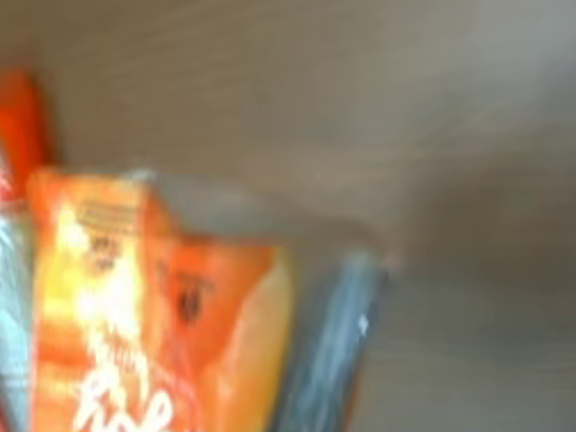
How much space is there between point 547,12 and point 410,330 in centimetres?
14.1

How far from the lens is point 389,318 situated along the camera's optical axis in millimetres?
327

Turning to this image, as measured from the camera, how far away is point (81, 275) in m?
0.109

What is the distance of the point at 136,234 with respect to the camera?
0.104m

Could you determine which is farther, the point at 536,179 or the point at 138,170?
the point at 138,170

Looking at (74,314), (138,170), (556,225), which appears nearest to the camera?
(74,314)

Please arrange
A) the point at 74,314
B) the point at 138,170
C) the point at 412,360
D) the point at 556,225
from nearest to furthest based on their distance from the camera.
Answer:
the point at 74,314 < the point at 556,225 < the point at 412,360 < the point at 138,170

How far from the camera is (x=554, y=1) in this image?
29.5cm

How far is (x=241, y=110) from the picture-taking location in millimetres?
338

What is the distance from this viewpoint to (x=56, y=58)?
0.365m

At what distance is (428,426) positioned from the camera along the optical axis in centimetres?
32.7

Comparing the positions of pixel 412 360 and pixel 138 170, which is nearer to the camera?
pixel 412 360

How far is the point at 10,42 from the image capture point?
372mm

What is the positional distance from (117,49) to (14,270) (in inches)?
4.63

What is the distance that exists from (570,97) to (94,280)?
0.789ft

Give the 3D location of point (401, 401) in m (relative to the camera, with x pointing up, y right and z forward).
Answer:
(-0.081, 0.049, 0.329)

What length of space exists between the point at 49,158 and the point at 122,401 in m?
0.277

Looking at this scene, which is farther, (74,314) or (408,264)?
(408,264)

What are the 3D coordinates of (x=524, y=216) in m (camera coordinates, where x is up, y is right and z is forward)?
(0.000, 0.095, 0.306)

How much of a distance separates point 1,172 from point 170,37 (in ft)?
0.335

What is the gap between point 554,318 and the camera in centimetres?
30.6

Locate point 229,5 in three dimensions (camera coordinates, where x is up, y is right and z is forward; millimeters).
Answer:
(95, -27, 335)

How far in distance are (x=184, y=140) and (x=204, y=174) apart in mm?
19
